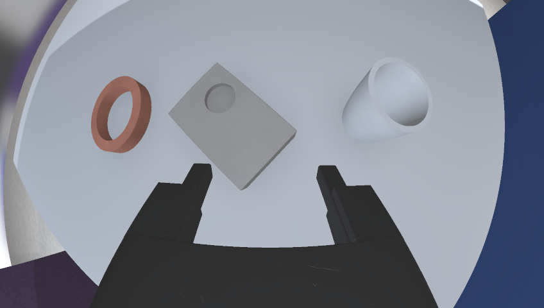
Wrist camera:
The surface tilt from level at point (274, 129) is 0°.
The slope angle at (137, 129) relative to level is 89°.
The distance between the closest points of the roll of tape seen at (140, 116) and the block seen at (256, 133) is 2.0 inches.
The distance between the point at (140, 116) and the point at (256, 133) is 5.8 inches.
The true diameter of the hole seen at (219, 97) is 1.3 inches.
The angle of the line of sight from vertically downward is 6°.
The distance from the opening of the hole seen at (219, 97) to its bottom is 0.3 inches.
